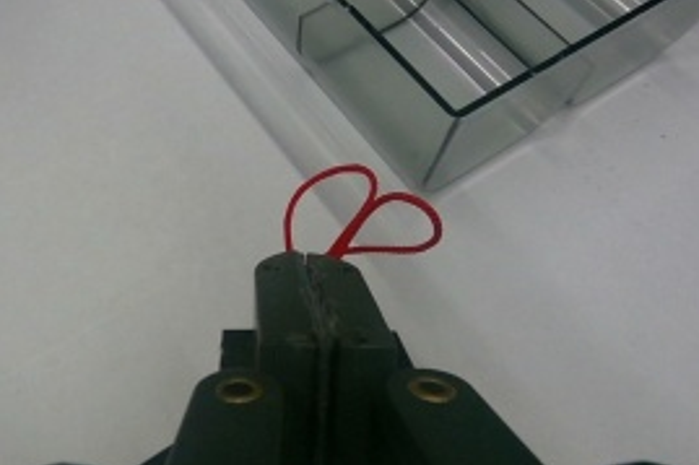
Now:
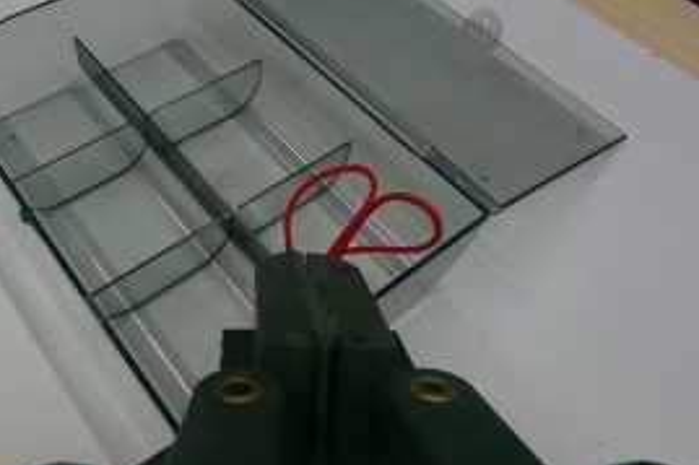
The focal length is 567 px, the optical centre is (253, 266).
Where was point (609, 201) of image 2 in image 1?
out of view
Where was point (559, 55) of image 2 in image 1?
out of view
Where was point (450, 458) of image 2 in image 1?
on the gripper
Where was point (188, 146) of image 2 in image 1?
out of view
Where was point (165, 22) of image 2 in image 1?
out of view
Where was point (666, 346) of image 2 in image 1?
out of view
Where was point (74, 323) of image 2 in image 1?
[267, 70]
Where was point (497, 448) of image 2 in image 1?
on the gripper
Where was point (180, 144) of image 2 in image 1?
out of view
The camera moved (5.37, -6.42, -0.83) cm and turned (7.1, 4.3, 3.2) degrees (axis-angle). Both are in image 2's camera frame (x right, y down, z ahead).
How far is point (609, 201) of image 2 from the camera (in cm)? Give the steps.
Same point in image 1: out of view, so can't triangulate
Depth ≈ 24.7 cm
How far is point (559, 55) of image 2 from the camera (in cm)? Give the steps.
Same point in image 1: out of view, so can't triangulate
Depth ≈ 29.4 cm
